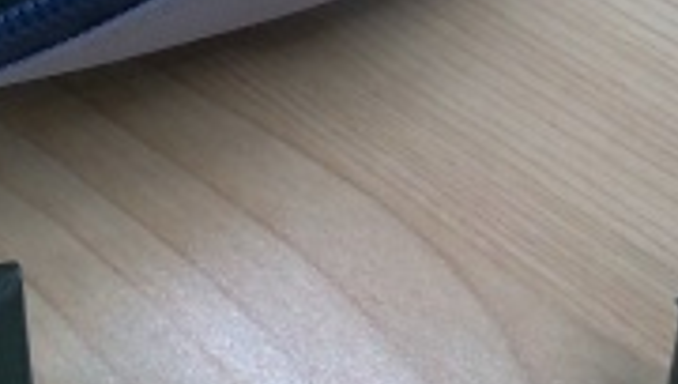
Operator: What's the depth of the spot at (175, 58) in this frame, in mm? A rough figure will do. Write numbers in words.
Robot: One hundred thirty-two millimetres.
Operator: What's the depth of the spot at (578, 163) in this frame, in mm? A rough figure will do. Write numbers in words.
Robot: One hundred twenty-five millimetres.
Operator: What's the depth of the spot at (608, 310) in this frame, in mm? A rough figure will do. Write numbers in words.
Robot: One hundred twelve millimetres.
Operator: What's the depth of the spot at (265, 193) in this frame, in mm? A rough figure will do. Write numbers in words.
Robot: One hundred eighteen millimetres.
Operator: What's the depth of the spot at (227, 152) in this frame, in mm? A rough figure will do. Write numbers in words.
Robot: One hundred twenty-two millimetres.
